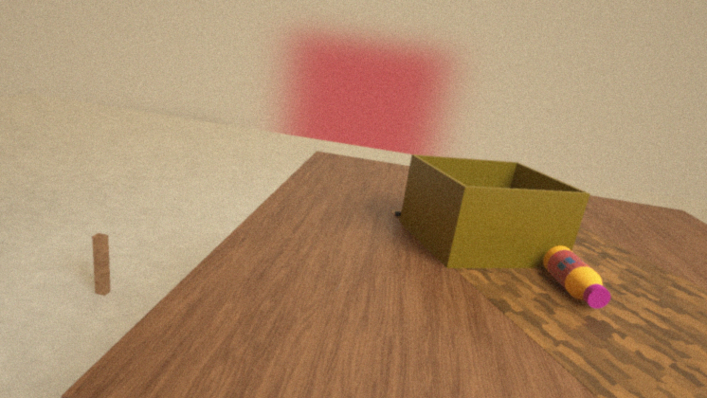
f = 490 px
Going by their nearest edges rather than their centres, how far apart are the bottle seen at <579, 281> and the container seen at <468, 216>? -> ~1.1 centimeters
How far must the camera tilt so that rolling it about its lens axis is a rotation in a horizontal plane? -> ~73°
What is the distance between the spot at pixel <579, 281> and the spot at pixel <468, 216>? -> ~17.1 centimeters
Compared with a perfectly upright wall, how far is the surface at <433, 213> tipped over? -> ~0°
